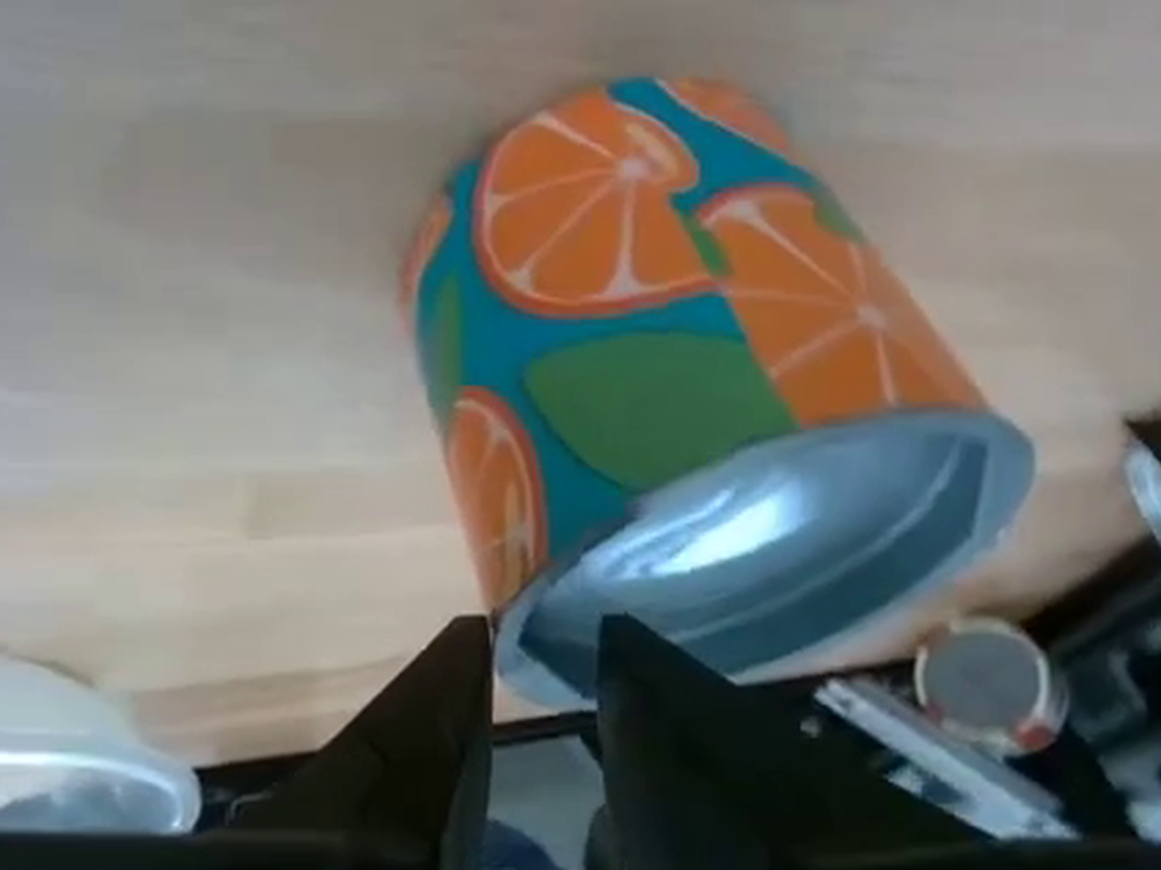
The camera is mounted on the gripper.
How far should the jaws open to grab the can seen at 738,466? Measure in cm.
5.5 cm
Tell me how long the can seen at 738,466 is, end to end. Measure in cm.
8.2 cm
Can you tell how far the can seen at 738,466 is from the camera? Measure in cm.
8.5 cm
